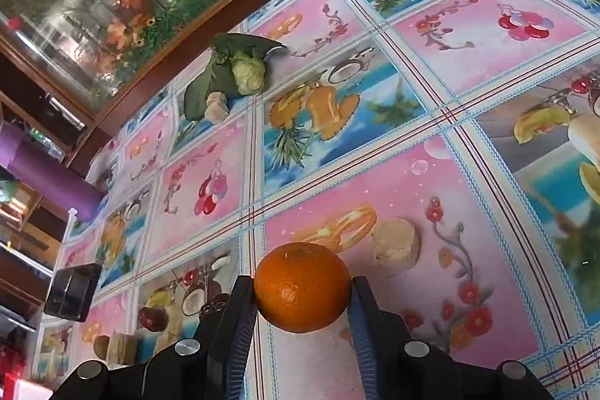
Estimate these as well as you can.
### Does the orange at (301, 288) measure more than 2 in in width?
No

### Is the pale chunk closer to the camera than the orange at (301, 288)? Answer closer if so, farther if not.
Farther

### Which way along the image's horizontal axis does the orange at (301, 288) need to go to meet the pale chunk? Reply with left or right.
Right

